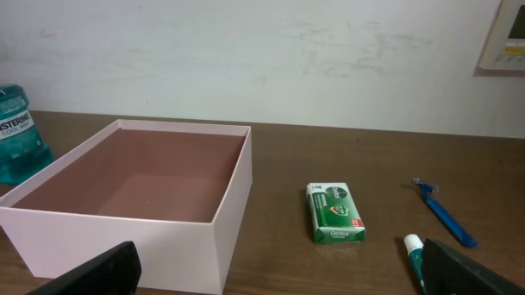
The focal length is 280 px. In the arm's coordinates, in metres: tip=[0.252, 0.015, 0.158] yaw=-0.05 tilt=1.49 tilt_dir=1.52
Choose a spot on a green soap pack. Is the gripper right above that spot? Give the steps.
Green soap pack: pixel (338, 223)
Where the gripper would land: below the picture
Error right in the picture ≈ 0.076 m
Error up in the picture ≈ 0.172 m
Picture right, in the arm's axes = (cos(yaw), sin(yaw)) = (cos(-0.05), sin(-0.05)) = (0.999, -0.050)
Picture up, in the arm's axes = (-sin(yaw), cos(yaw)) = (0.050, 0.999)
Move = error right × picture right + error up × picture up = 0.076 × (0.999, -0.050) + 0.172 × (0.050, 0.999) = (0.085, 0.168) m
Target = tip + move = (0.252, 0.015) + (0.085, 0.168) = (0.337, 0.183) m
Length of the move = √(0.085² + 0.168²) = 0.188 m
Lined up (within 0.02 m)? 0.188 ≥ 0.02, so no
